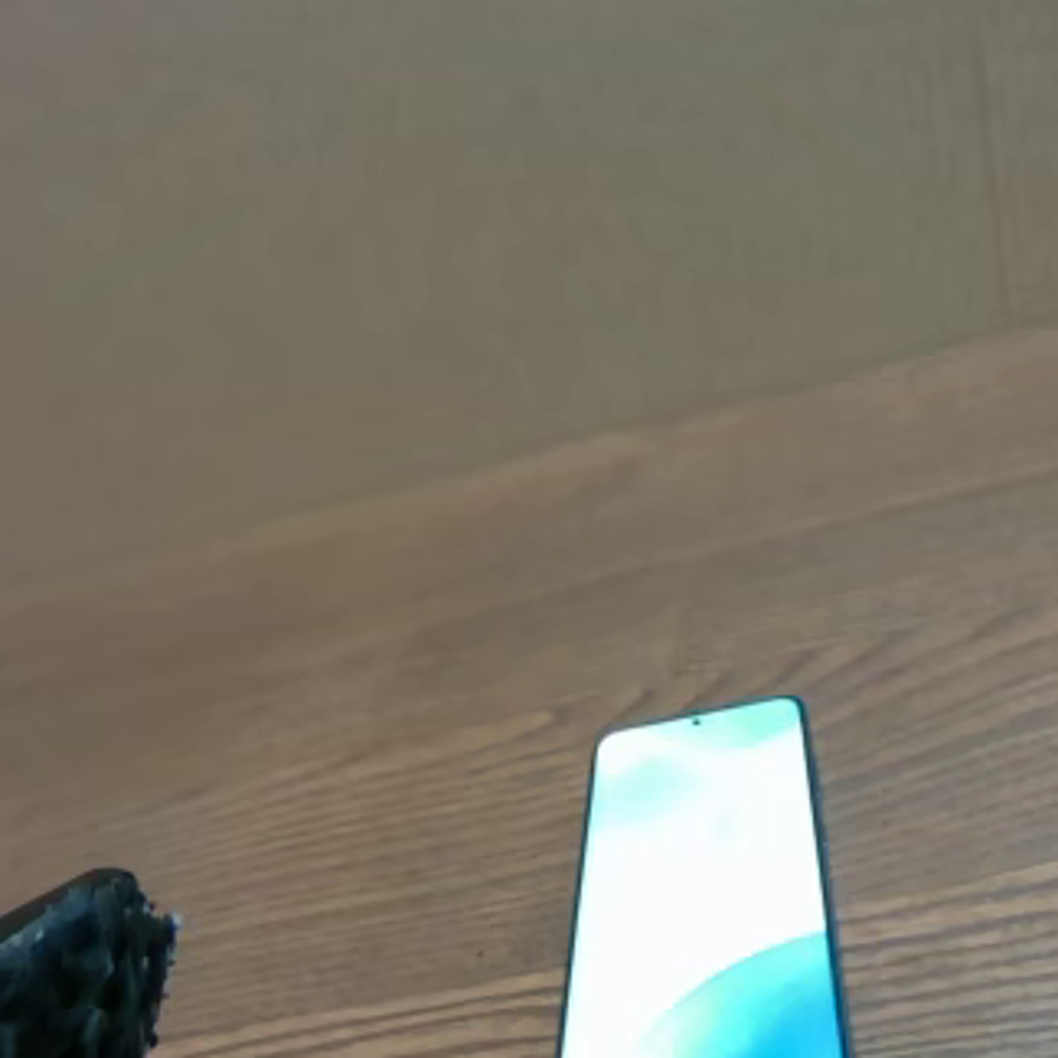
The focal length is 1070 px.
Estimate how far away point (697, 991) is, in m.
0.276
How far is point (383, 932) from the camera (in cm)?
33.5
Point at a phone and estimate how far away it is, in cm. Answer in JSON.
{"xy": [706, 1053], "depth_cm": 25.9}
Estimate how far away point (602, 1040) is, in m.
0.271
